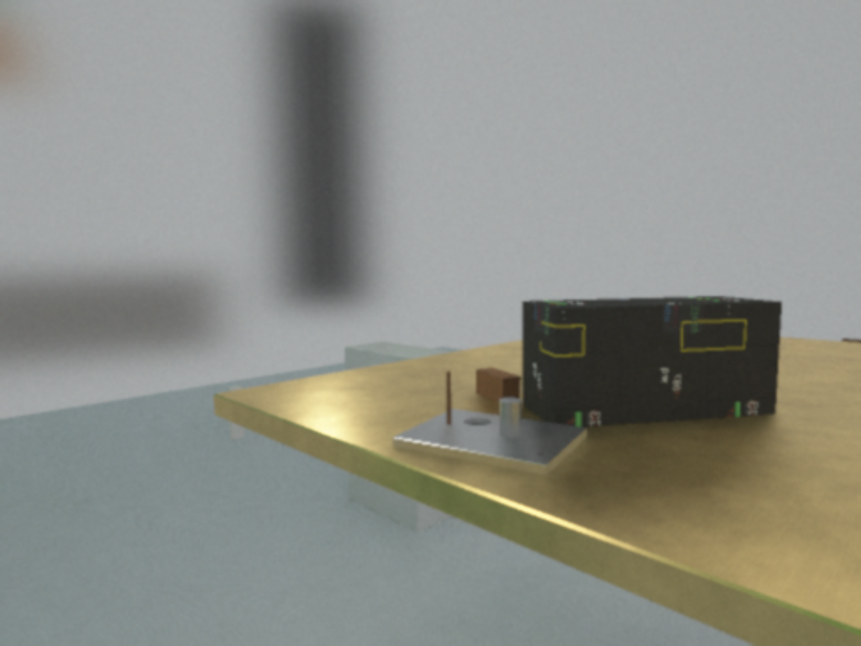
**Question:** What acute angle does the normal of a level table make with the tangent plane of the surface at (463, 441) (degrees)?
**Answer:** Approx. 89°.

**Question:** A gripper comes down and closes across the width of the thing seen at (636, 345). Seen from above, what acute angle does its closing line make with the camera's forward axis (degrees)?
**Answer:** Approx. 10°.

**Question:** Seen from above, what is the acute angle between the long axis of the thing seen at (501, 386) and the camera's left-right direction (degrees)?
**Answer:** Approx. 65°.

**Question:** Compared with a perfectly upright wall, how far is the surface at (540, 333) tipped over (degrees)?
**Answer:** Approx. 0°.

